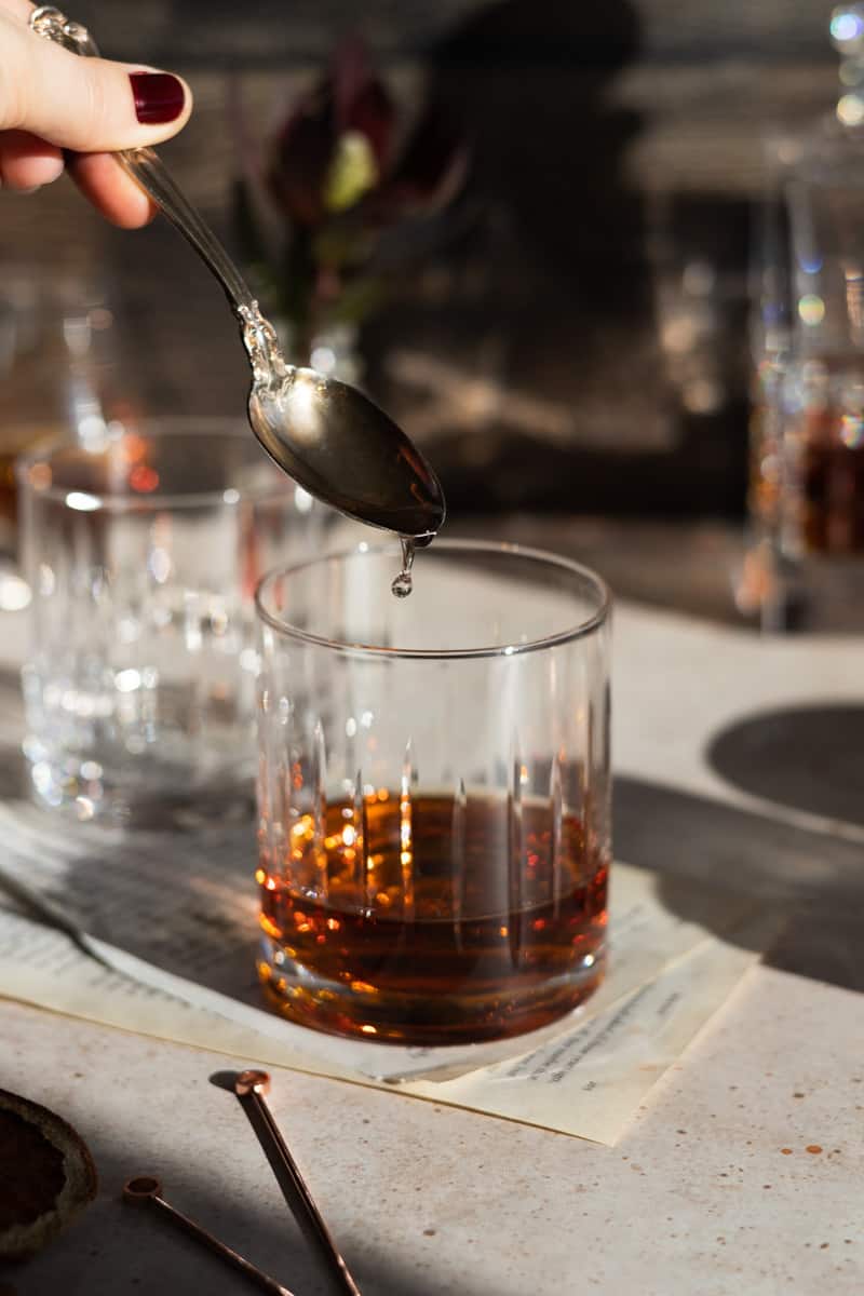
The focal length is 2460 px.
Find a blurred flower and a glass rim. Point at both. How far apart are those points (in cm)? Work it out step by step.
Blurred flower: at (343, 190), depth ≈ 85.7 cm
Glass rim: at (442, 653), depth ≈ 53.8 cm
Difference across the image ≈ 16.4 cm
Depth difference = 85.7 - 53.8 = 31.9 cm
Straight-line distance = sqrt(difference across the image^2 + depth difference^2) = sqrt(16.4^2 + 31.9^2) = 35.9 cm
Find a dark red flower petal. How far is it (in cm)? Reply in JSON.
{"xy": [305, 157], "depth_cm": 85.4}
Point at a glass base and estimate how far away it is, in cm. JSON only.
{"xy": [423, 1006], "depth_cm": 55.3}
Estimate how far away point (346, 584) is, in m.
0.616
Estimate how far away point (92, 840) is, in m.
0.667
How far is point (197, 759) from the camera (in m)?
0.690
